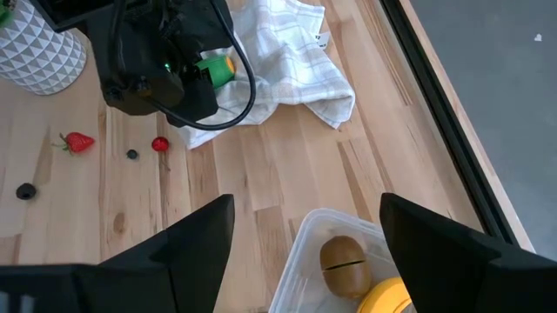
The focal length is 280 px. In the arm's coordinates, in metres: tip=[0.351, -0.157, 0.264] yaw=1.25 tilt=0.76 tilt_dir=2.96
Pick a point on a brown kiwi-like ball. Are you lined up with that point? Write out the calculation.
Brown kiwi-like ball: pixel (340, 260)
Going straight down, the gripper lands at: (319, 250)
Error right in the image ≈ 0.023 m
Error up in the image ≈ -0.011 m
Image right, in the arm's axes = (cos(yaw), sin(yaw)) = (cos(1.25), sin(1.25)) = (0.315, 0.949)
Image up, in the arm's axes = (-sin(yaw), cos(yaw)) = (-0.949, 0.315)
Move = error right × image right + error up × image up = 0.023 × (0.315, 0.949) + (-0.011) × (-0.949, 0.315) = (0.018, 0.018) m
New position = tip + move = (0.351, -0.157) + (0.018, 0.018) = (0.369, -0.139) m
Distance to move = √(0.018² + 0.018²) = 0.025 m
Lined up (within 0.02 m)? 0.025 ≥ 0.02, so no
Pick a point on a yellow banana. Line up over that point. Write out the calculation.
Yellow banana: pixel (387, 297)
Going straight down, the gripper lands at: (319, 250)
Error right in the image ≈ 0.072 m
Error up in the image ≈ -0.049 m
Image right, in the arm's axes = (cos(yaw), sin(yaw)) = (cos(1.25), sin(1.25)) = (0.315, 0.949)
Image up, in the arm's axes = (-sin(yaw), cos(yaw)) = (-0.949, 0.315)
Move = error right × image right + error up × image up = 0.072 × (0.315, 0.949) + (-0.049) × (-0.949, 0.315) = (0.069, 0.053) m
New position = tip + move = (0.351, -0.157) + (0.069, 0.053) = (0.420, -0.104) m
Distance to move = √(0.069² + 0.053²) = 0.087 m
Lined up before moving (within 0.02 m)? 0.087 ≥ 0.02, so no
